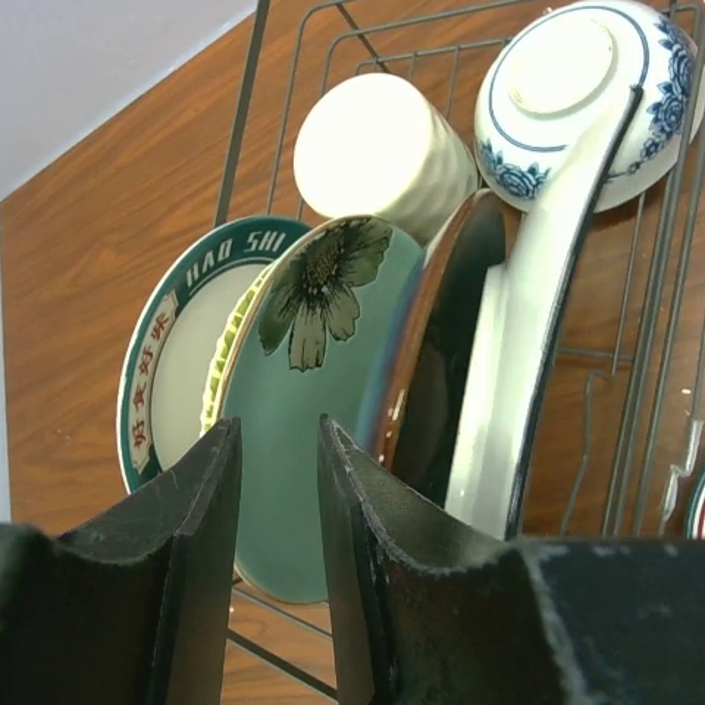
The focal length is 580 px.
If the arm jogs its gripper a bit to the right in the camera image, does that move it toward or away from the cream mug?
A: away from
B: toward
B
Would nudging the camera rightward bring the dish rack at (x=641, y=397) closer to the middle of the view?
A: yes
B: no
A
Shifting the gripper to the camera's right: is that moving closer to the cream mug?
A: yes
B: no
A
